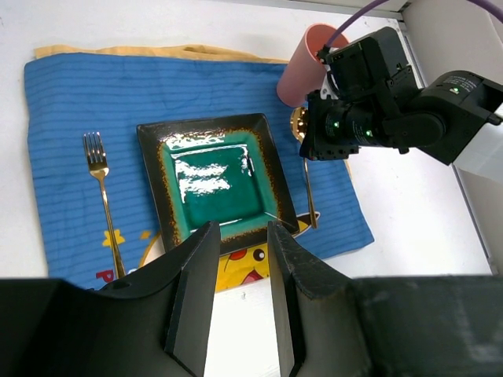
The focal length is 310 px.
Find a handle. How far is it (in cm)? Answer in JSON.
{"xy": [310, 196], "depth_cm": 52.4}
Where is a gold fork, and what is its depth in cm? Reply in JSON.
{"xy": [102, 196], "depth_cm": 40.6}
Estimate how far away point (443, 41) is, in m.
0.73
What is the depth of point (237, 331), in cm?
43.1
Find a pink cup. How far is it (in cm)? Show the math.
Position in the image: (302, 67)
Edges: (288, 105), (331, 25)
Span in pixels = √((331 - 288)² + (105 - 25)²) = 91 px
True span ≈ 14.1 cm
Distance = focal length × true span / span in pixels = 310 × 14.1 / 91 = 48.0 cm
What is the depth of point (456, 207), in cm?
66.6
